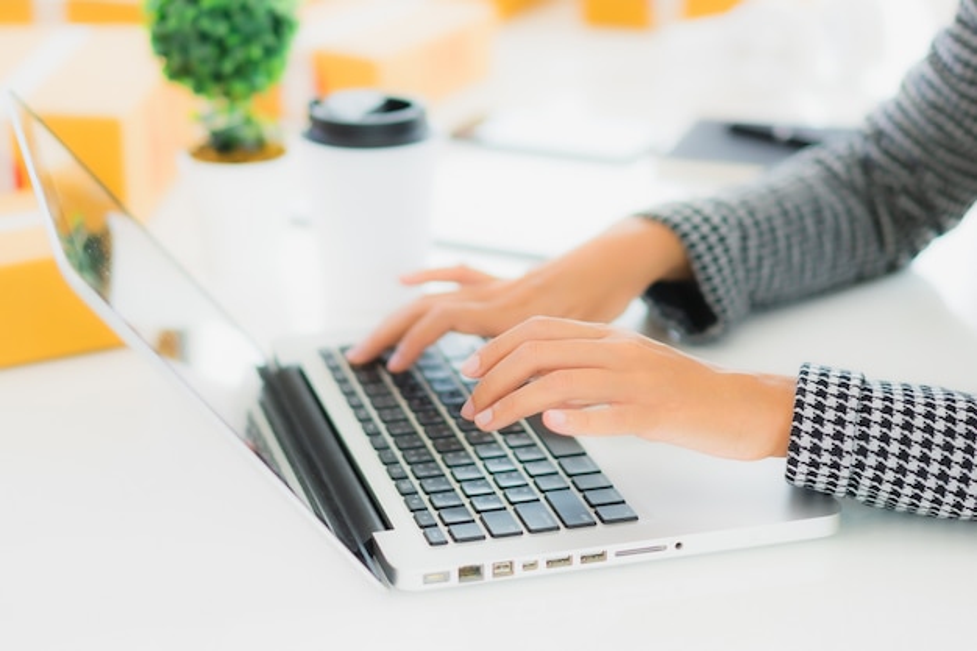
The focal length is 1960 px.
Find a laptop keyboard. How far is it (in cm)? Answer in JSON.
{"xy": [472, 456], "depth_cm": 95.6}
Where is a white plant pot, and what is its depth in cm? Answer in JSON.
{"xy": [241, 231], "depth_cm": 117.0}
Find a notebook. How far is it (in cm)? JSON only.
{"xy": [405, 426], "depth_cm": 98.4}
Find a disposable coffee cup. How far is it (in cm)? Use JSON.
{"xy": [369, 199], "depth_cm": 112.7}
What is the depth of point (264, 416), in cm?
101.6
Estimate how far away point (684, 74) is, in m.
1.635
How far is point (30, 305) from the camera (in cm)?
106.8
